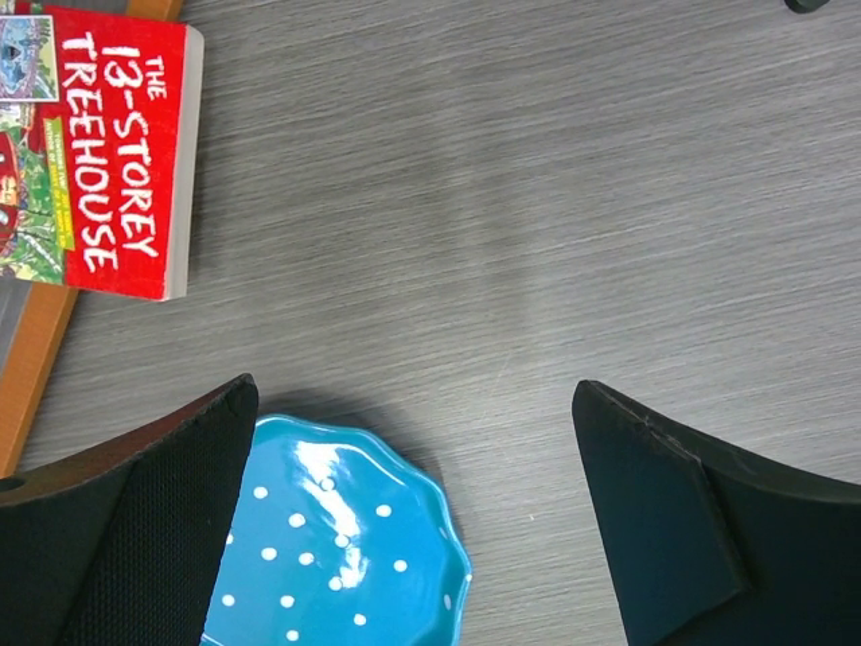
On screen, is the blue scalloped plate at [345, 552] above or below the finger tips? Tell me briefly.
In the camera image, the blue scalloped plate at [345, 552] is below the finger tips.
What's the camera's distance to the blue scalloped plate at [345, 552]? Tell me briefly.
Roughly 31.7 centimeters.
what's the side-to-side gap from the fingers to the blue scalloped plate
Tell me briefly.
Around 4.9 centimeters left.
